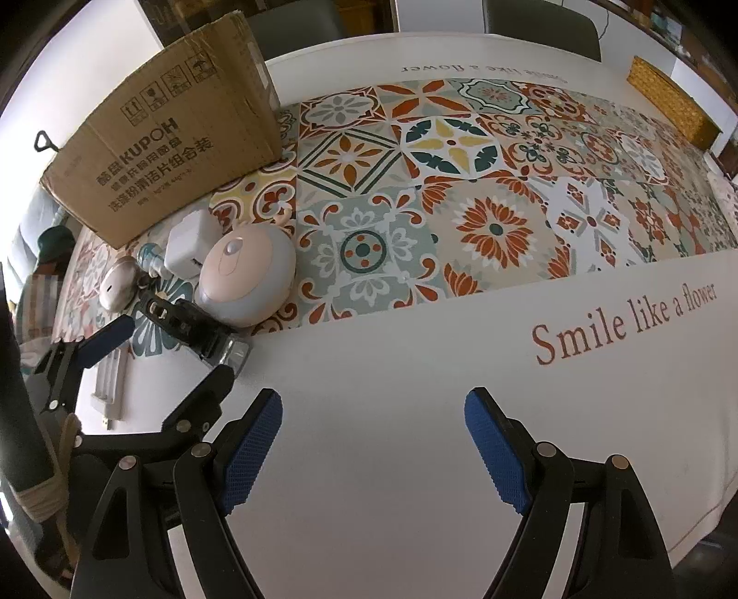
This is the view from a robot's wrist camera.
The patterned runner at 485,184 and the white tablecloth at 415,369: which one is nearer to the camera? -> The white tablecloth
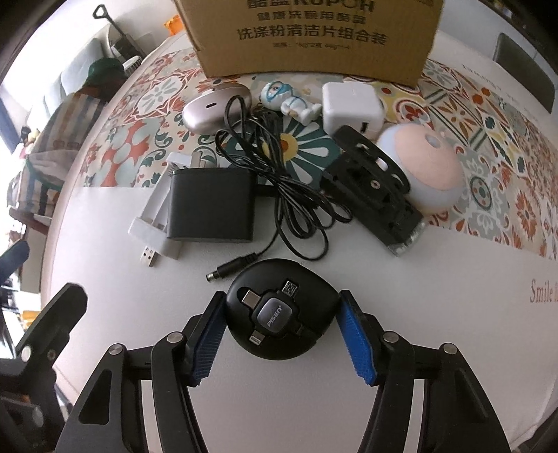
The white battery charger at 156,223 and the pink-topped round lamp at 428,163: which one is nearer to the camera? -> The pink-topped round lamp
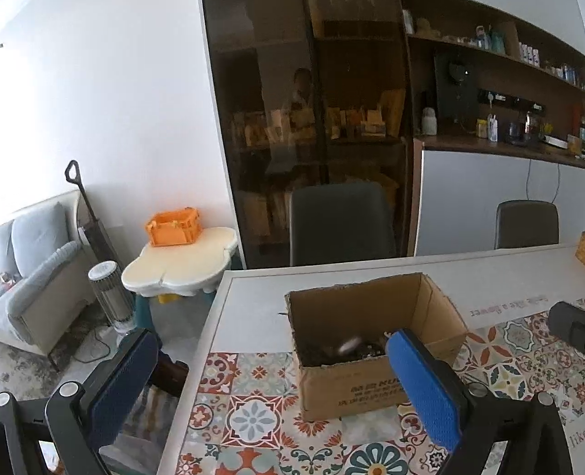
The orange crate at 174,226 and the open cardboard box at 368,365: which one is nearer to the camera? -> The open cardboard box
